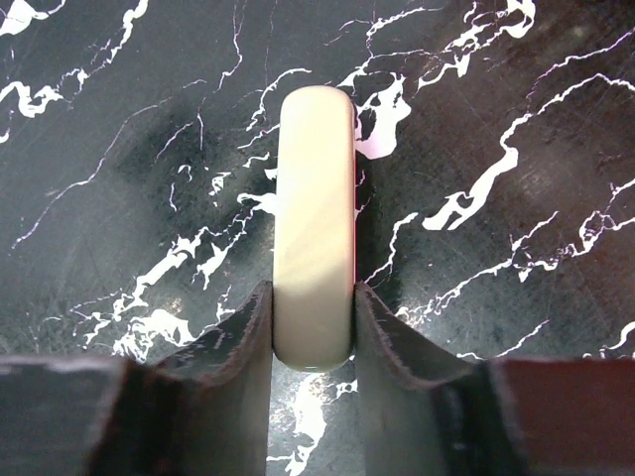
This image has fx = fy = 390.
Euclidean the beige block near (316, 198)–the surface at (428, 168) ... 2.7 inches
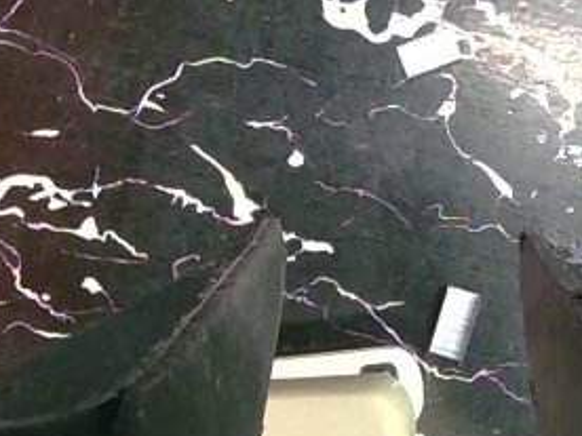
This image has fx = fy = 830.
Euclidean the beige block near (338, 411)–the surface at (454, 236) ... 3.1 inches
